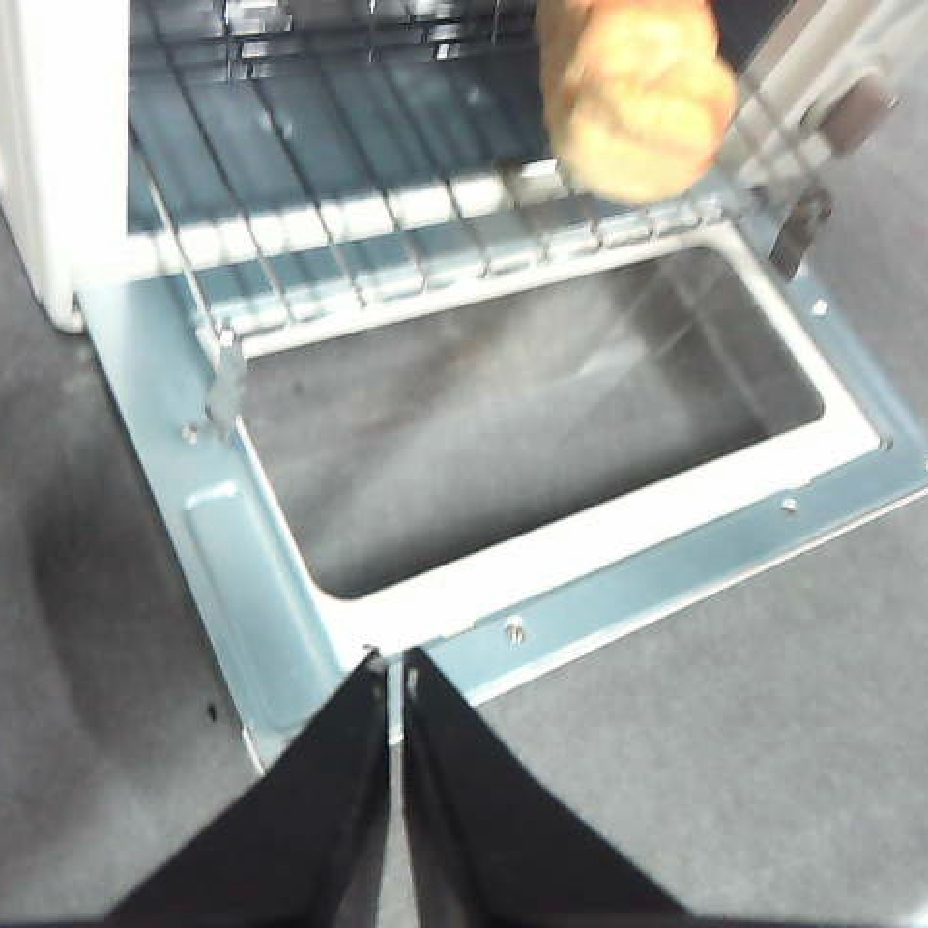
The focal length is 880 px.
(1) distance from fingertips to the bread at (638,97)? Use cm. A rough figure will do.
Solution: 24 cm
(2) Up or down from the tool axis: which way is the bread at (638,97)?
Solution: up
